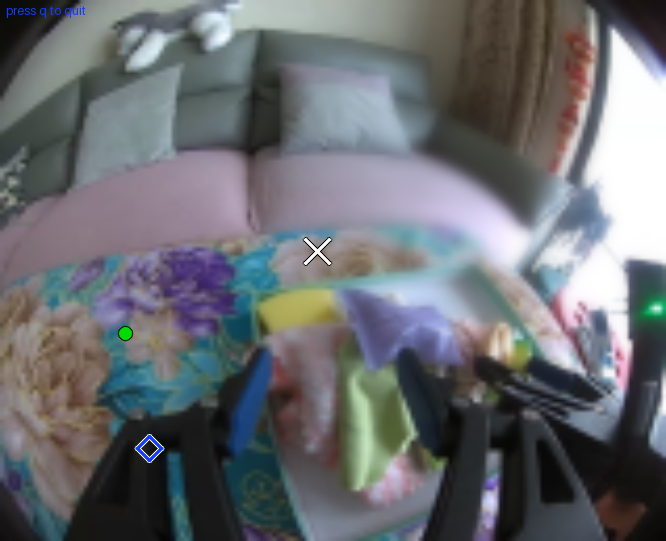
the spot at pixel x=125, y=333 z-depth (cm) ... 21
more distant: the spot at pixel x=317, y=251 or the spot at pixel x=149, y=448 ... spot at pixel x=317, y=251
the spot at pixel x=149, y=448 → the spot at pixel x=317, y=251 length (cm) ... 31
